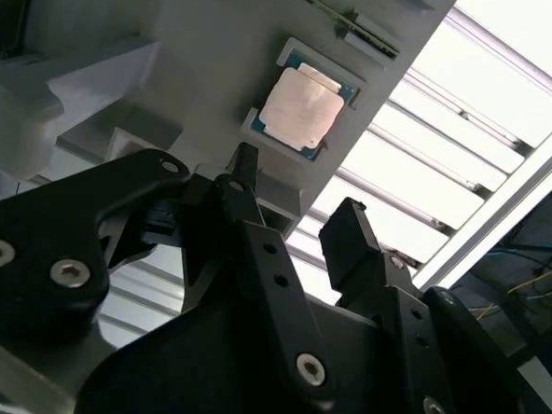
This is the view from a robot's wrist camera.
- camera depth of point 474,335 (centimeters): 9.8
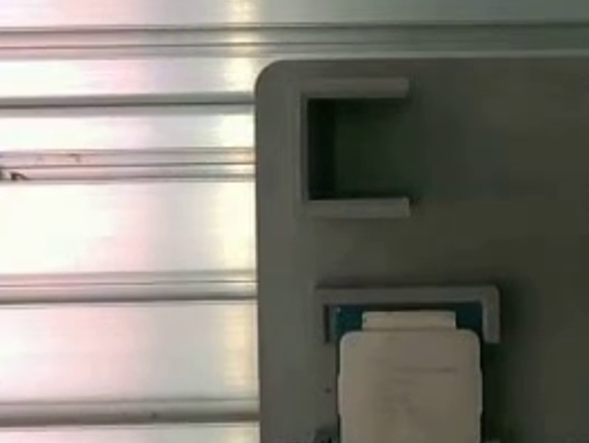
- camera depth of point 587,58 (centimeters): 26.6
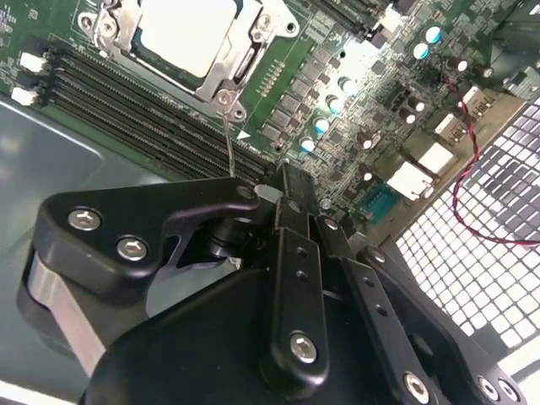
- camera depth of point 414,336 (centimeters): 9.7
